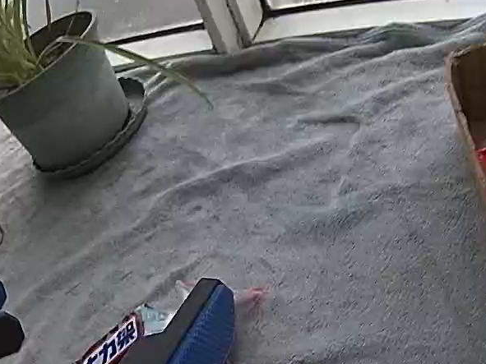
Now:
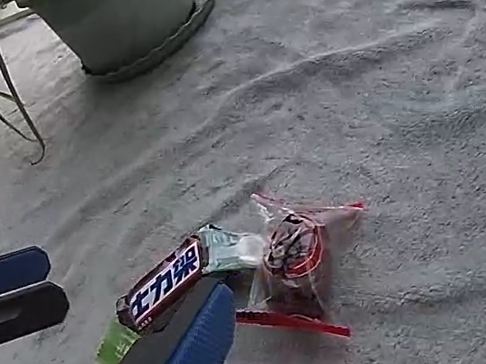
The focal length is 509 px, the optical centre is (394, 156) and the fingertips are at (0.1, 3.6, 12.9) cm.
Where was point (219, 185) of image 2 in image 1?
[151, 273]
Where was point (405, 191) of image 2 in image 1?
[295, 278]
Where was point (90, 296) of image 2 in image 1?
[46, 363]
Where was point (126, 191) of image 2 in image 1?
[74, 275]
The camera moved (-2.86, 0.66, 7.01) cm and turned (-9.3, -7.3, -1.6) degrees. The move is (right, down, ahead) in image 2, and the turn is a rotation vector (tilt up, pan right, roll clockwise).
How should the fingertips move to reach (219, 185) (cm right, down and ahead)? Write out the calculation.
In image 1: (151, 273)
Lens distortion: too large to triangulate
Depth ≈ 29.3 cm
Right of the camera ≈ -10.6 cm
Down from the camera ≈ 1.7 cm
From the fingertips = (right, down, depth) - fingertips = (-10.6, 1.7, 29.3) - (0.1, 3.6, 12.9) = (-10.7, -1.9, 16.4) cm
Would closing now pinch that exact spot? no
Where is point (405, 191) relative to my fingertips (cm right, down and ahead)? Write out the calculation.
In image 1: (295, 278)
Lens distortion: too large to triangulate
Depth ≈ 25.6 cm
Right of the camera = (x - centre x) × depth / focal length = (405 - 394) × 25.6 / 509 = 0.6 cm
Down from the camera = (y - centre y) × depth / focal length = (191 - 156) × 25.6 / 509 = 1.8 cm
From the fingertips = (right, down, depth) - fingertips = (0.6, 1.8, 25.6) - (0.1, 3.6, 12.9) = (0.5, -1.8, 12.7) cm
Would closing now pinch that exact spot? no
